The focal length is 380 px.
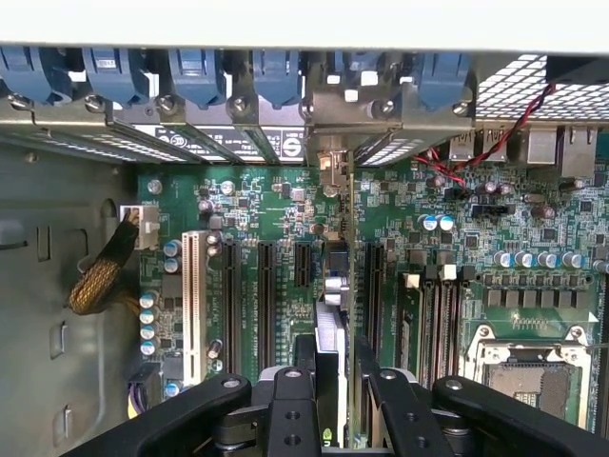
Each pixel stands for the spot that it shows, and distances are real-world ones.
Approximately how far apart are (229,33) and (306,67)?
40 millimetres

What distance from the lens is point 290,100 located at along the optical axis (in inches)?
3.82

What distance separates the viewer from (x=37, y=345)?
0.146m

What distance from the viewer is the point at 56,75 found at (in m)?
0.093

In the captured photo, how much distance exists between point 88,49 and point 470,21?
0.082 m

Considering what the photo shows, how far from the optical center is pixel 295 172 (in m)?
0.213

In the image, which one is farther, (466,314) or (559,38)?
(466,314)

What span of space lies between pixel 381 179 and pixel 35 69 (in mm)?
166

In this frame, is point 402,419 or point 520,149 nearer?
point 402,419

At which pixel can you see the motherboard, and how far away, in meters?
[286, 219], 0.215 meters

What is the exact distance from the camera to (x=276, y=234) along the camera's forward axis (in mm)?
216

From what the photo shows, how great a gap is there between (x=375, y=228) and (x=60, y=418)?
6.96 inches

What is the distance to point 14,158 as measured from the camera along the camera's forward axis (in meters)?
0.132

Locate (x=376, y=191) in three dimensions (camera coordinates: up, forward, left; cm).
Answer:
(2.3, 21.4, -4.1)

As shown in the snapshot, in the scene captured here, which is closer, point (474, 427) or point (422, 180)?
point (474, 427)

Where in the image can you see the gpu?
[331, 333]

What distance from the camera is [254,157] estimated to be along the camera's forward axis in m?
0.187

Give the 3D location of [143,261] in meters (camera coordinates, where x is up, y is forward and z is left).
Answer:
(-0.017, 0.217, 0.093)

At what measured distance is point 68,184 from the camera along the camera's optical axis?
163 mm
